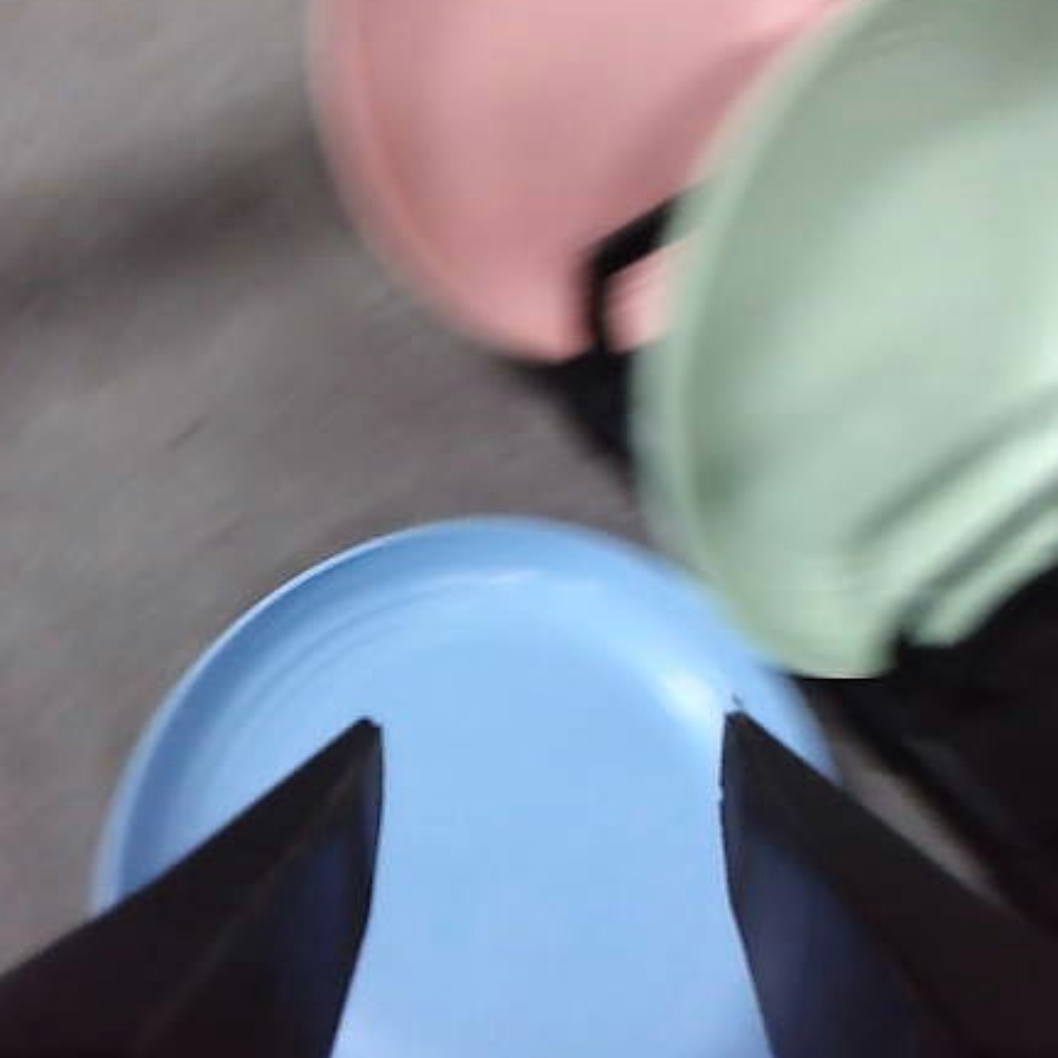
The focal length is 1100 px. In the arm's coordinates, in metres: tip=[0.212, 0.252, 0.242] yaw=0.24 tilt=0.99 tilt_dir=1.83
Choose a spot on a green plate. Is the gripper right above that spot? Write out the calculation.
Green plate: pixel (929, 290)
Going straight down, the gripper lands at: (561, 1055)
Gap right in the image ≈ 0.111 m
Gap up in the image ≈ 0.197 m
Image right, in the arm's axes = (cos(yaw), sin(yaw)) = (cos(0.24), sin(0.24)) = (0.971, 0.238)
Image up, in the arm's axes = (-sin(yaw), cos(yaw)) = (-0.238, 0.971)
Move = gap right × image right + gap up × image up = 0.111 × (0.971, 0.238) + 0.197 × (-0.238, 0.971) = (0.061, 0.218) m
Goal = tip + move = (0.212, 0.252) + (0.061, 0.218) = (0.273, 0.470) m
Distance to move = √(0.061² + 0.218²) = 0.226 m
Lined up (within 0.02 m)? 0.226 ≥ 0.02, so no
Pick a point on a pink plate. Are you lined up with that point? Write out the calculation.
Pink plate: pixel (525, 69)
Going straight down, the gripper lands at: (561, 1055)
Gap right in the image ≈ -0.013 m
Gap up in the image ≈ 0.288 m
Image right, in the arm's axes = (cos(yaw), sin(yaw)) = (cos(0.24), sin(0.24)) = (0.971, 0.238)
Image up, in the arm's axes = (-sin(yaw), cos(yaw)) = (-0.238, 0.971)
Move = gap right × image right + gap up × image up = -0.013 × (0.971, 0.238) + 0.288 × (-0.238, 0.971) = (-0.081, 0.277) m
Goal = tip + move = (0.212, 0.252) + (-0.081, 0.277) = (0.131, 0.529) m
Distance to move = √((-0.081)² + 0.277²) = 0.289 m
Lined up (within 0.02 m)? 0.289 ≥ 0.02, so no
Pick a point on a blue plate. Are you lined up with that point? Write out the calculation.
Blue plate: pixel (547, 677)
Going straight down, the gripper lands at: (561, 1055)
Gap right in the image ≈ -0.005 m
Gap up in the image ≈ 0.103 m
Image right, in the arm's axes = (cos(yaw), sin(yaw)) = (cos(0.24), sin(0.24)) = (0.971, 0.238)
Image up, in the arm's axes = (-sin(yaw), cos(yaw)) = (-0.238, 0.971)
Move = gap right × image right + gap up × image up = -0.005 × (0.971, 0.238) + 0.103 × (-0.238, 0.971) = (-0.029, 0.099) m
Goal = tip + move = (0.212, 0.252) + (-0.029, 0.099) = (0.183, 0.351) m
Distance to move = √((-0.029)² + 0.099²) = 0.103 m
Lined up (within 0.02 m)? 0.103 ≥ 0.02, so no
